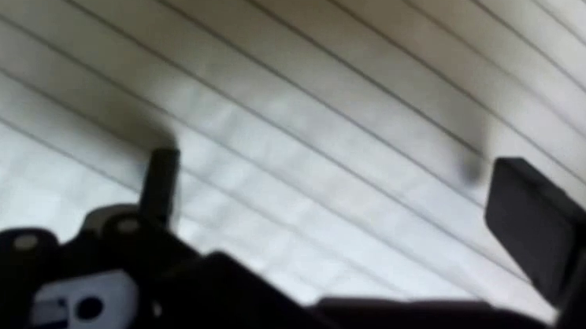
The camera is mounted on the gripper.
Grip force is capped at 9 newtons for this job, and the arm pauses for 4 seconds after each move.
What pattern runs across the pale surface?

Thin, dark diagonal stripes

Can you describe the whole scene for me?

A close view looks onto a pale, slightly wrinkled surface. Dark parts of a gripper come in from the bottom of the photo, and the picture is rather blurry.

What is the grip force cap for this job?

9 newtons

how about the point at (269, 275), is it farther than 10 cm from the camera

yes

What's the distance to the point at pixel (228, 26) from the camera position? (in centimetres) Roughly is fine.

~16 cm

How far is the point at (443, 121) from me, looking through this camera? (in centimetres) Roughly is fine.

~18 cm

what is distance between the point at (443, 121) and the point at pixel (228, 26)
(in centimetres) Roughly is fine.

~7 cm

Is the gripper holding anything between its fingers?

No, nothing can be seen held between its fingers.

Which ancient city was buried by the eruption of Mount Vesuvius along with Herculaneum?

Pompeii

